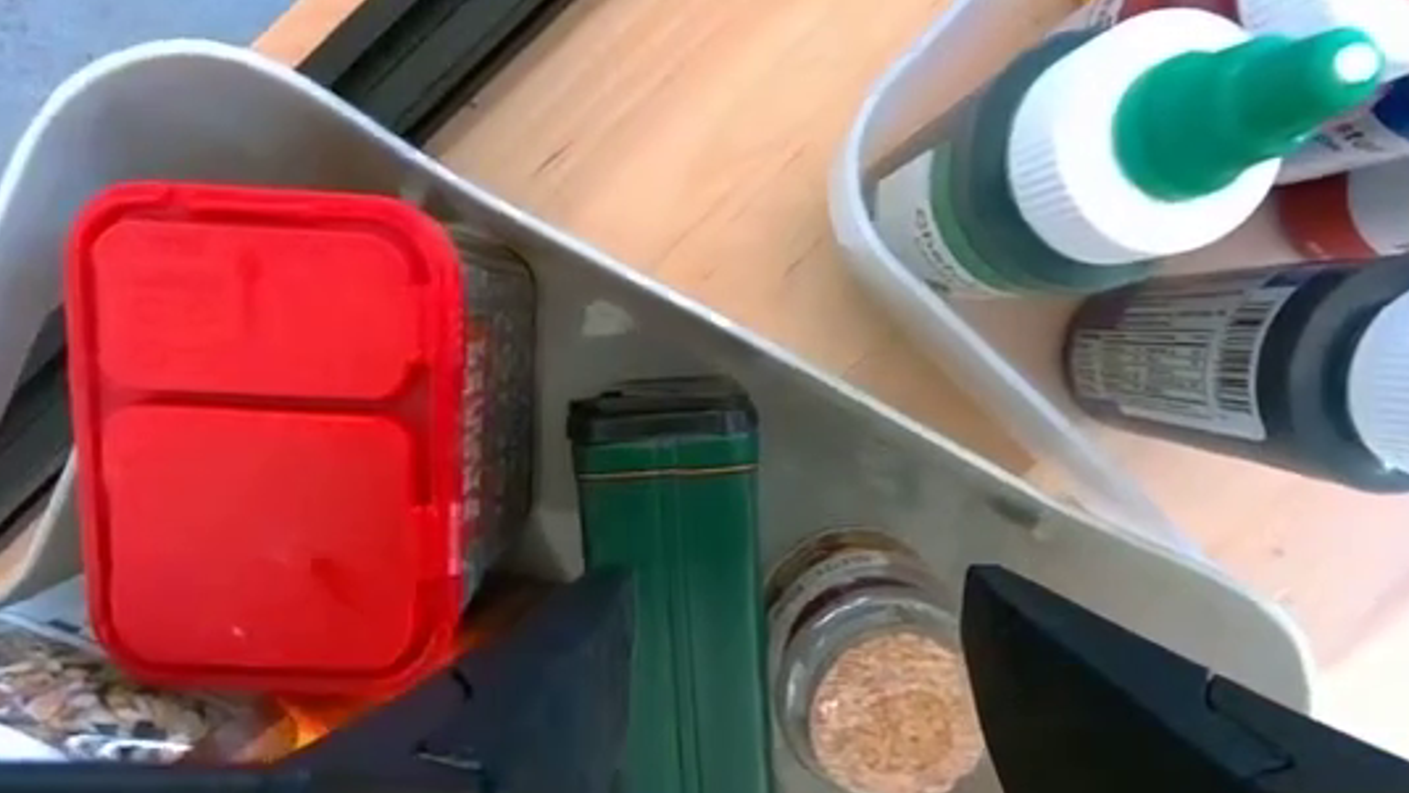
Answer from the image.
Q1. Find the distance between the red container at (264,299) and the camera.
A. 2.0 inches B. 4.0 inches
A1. B. 4.0 inches

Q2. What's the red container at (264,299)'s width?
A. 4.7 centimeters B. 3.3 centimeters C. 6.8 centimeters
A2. A. 4.7 centimeters

